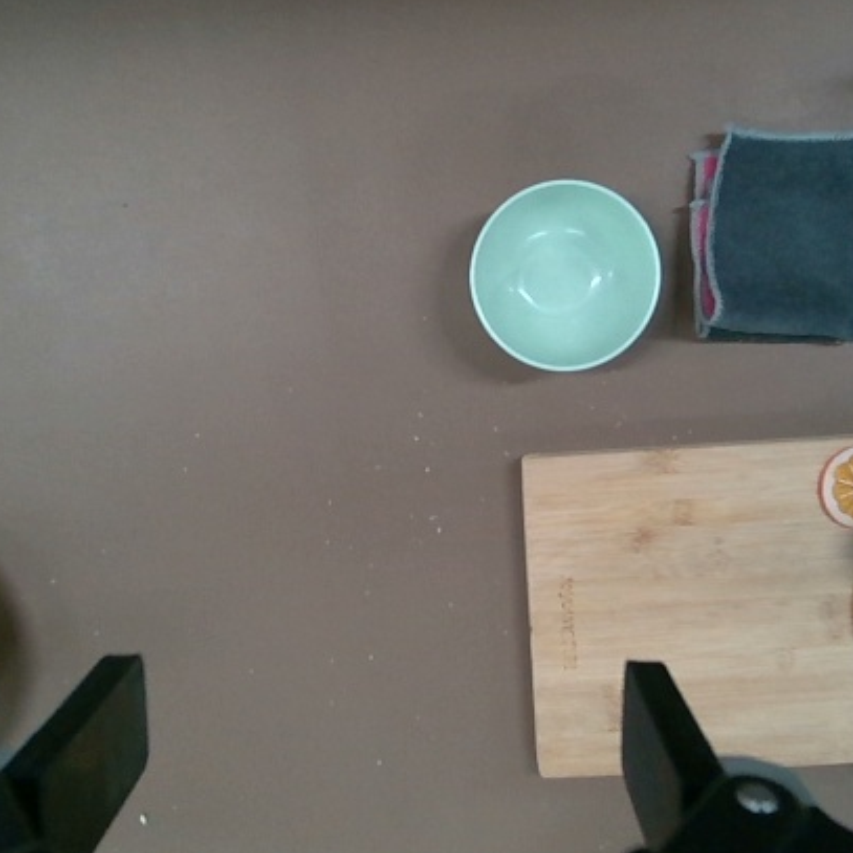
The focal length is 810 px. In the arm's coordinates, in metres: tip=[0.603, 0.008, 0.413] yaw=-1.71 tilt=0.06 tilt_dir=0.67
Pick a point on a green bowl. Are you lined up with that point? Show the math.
Green bowl: pixel (562, 275)
Going straight down, the gripper lands at: (450, 425)
Gap right in the image ~ 0.077 m
Gap up in the image ~ 0.104 m
Image right, in the arm's axes = (cos(yaw), sin(yaw)) = (cos(-1.71), sin(-1.71)) = (-0.139, -0.990)
Image up, in the arm's axes = (-sin(yaw), cos(yaw)) = (0.990, -0.139)
Move = gap right * image right + gap up * image up = 0.077 * (-0.139, -0.990) + 0.104 * (0.990, -0.139) = (0.092, -0.091) m
New position = tip + move = (0.603, 0.008) + (0.092, -0.091) = (0.695, -0.083) m
Length of the move = sqrt(0.092**2 + (-0.091)**2) = 0.129 m
Lined up (within 0.02 m)? 0.129 >= 0.02, so no
